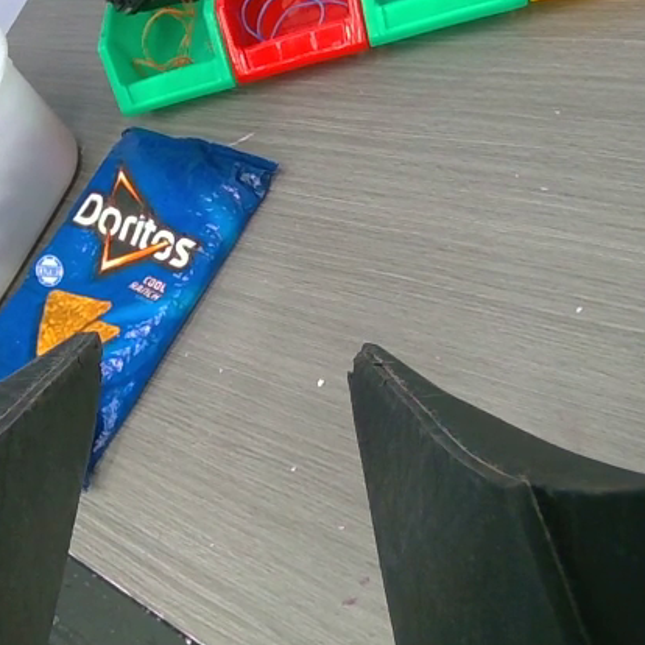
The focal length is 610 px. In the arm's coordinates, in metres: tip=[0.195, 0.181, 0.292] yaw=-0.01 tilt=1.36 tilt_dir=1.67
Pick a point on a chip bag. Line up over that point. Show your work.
Chip bag: pixel (144, 242)
Where the gripper would land: (423, 492)
Offset right in the image ≈ -0.198 m
Offset up in the image ≈ 0.207 m
Image right, in the arm's axes = (cos(yaw), sin(yaw)) = (cos(-0.01), sin(-0.01)) = (1.000, -0.010)
Image up, in the arm's axes = (-sin(yaw), cos(yaw)) = (0.010, 1.000)
Move = offset right × image right + offset up × image up = -0.198 × (1.000, -0.010) + 0.207 × (0.010, 1.000) = (-0.196, 0.209) m
Goal = tip + move = (0.195, 0.181) + (-0.196, 0.209) = (-0.001, 0.390) m
Distance to move = √((-0.196)² + 0.209²) = 0.287 m
Lined up before moving (within 0.02 m)? 0.287 ≥ 0.02, so no
